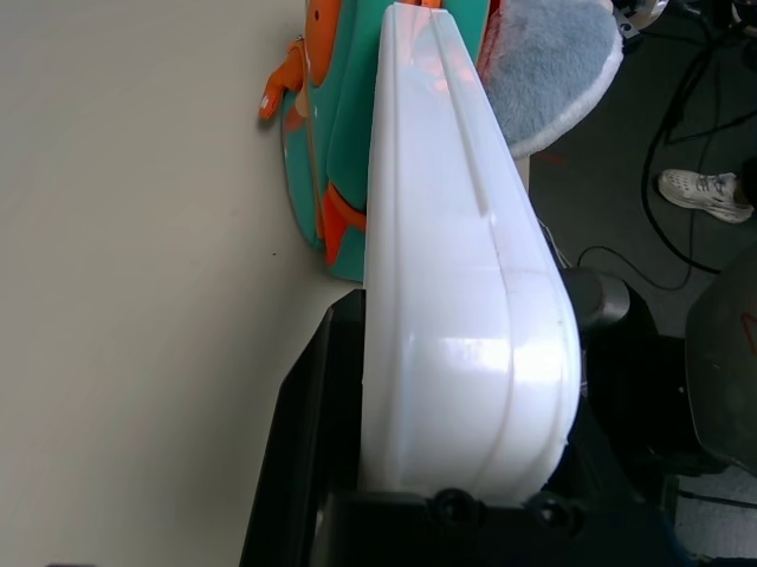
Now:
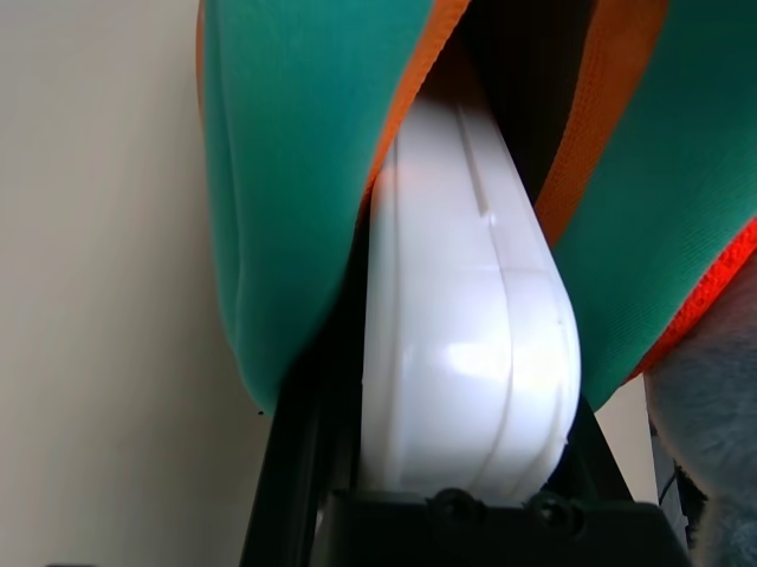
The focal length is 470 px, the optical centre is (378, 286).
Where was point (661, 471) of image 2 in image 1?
hidden
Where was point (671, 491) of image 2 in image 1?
hidden
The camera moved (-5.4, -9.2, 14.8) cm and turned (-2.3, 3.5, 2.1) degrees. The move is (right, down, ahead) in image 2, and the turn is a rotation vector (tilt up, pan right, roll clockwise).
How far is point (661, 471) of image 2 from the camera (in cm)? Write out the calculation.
In image 1: hidden, so can't triangulate
Depth ≈ 25.3 cm
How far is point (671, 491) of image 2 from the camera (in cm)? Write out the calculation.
In image 1: hidden, so can't triangulate
Depth ≈ 24.9 cm
